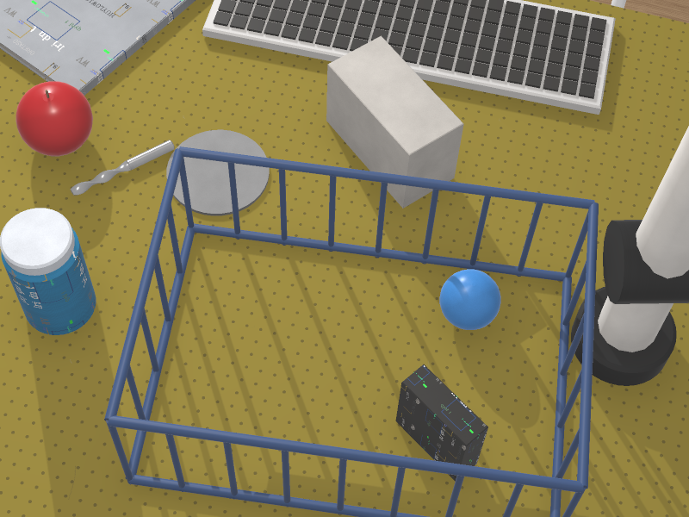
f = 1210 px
which farther pixel [342, 12] or the jar at [47, 270] ... pixel [342, 12]
estimated 3D distance, pixel [368, 118] to the ball at [470, 299] (cm) ... 21
range the box at [392, 118] to pixel [655, 368] (cm) ... 34
the ball at [470, 299] depth value (cm) ... 110
